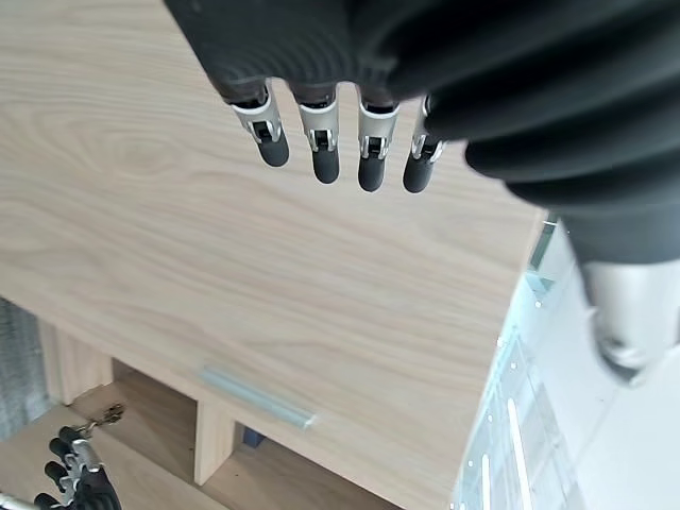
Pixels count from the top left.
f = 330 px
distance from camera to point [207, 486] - 0.684 meters
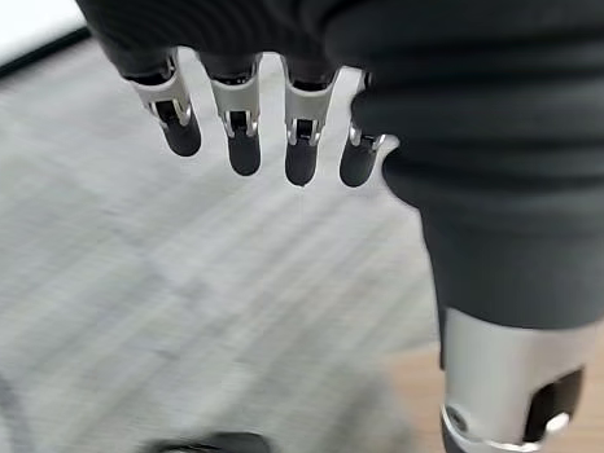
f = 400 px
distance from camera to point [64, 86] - 0.723 meters
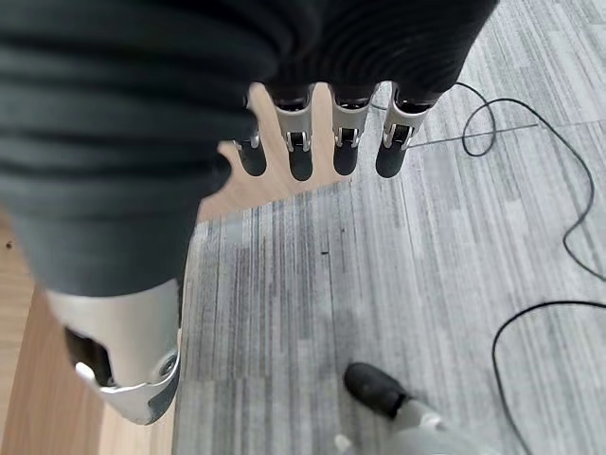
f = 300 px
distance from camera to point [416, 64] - 0.063 meters
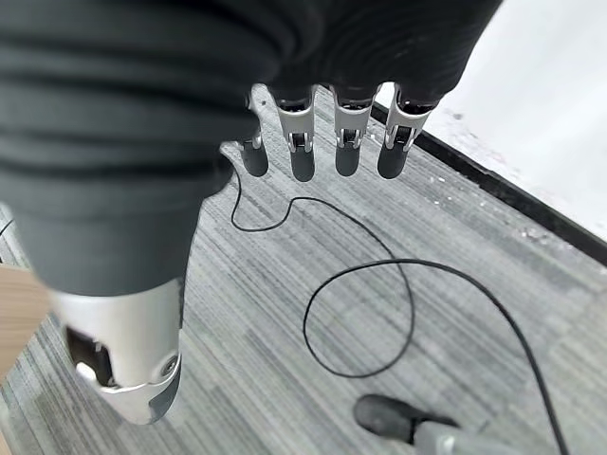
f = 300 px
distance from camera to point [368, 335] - 0.596 meters
